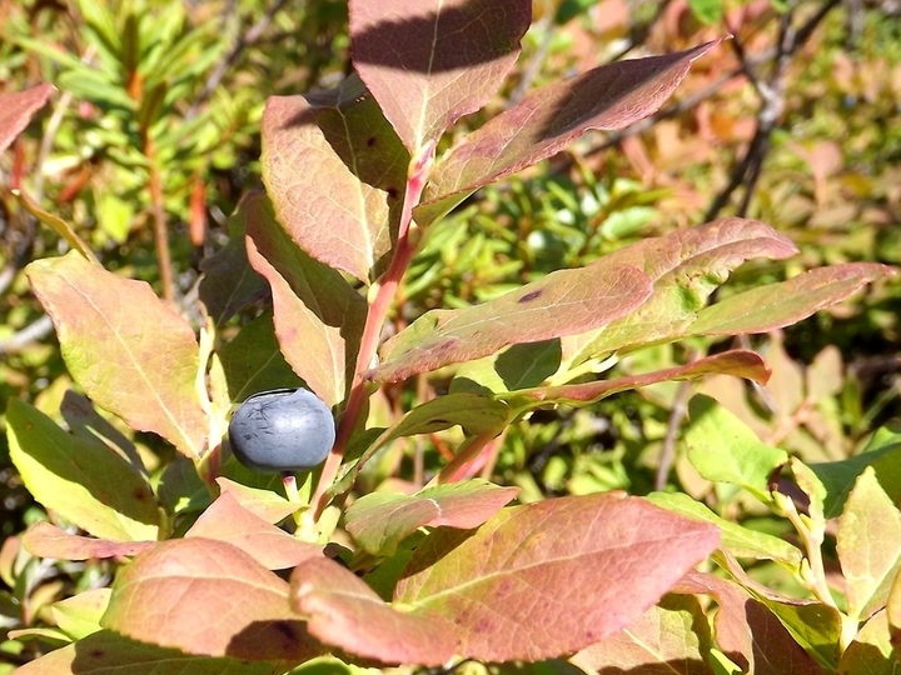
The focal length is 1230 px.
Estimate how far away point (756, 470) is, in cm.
13.7
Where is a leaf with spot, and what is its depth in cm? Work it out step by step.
Pixel: (552, 125)
Endpoints: (414, 213), (715, 40)
Apparent size = √((715 - 414)² + (213 - 40)²) = 347 px
Actual size ≈ 3.2 cm
Distance from the camera = focal length × actual size / apparent size = 1230 × 3.2 / 347 = 11.3 cm
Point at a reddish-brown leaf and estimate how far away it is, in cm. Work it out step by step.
Pixel: (552, 574)
Endpoints: (397, 601), (717, 539)
Apparent size = √((717 - 397)² + (601 - 539)²) = 326 px
Actual size ≈ 2.6 cm
Distance from the camera = focal length × actual size / apparent size = 1230 × 2.6 / 326 = 9.8 cm
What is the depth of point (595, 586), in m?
0.095
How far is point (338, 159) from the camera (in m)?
0.124
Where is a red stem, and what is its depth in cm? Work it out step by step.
Pixel: (377, 321)
Endpoints: (317, 520), (429, 141)
Apparent size = √((429 - 317)² + (520 - 141)²) = 395 px
Actual size ≈ 3.9 cm
Distance from the camera = focal length × actual size / apparent size = 1230 × 3.9 / 395 = 12.1 cm
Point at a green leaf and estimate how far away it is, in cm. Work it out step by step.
Pixel: (124, 348)
Endpoints: (49, 260), (204, 445)
Apparent size = √((204 - 49)² + (445 - 260)²) = 241 px
Actual size ≈ 2.4 cm
Distance from the camera = focal length × actual size / apparent size = 1230 × 2.4 / 241 = 12.2 cm
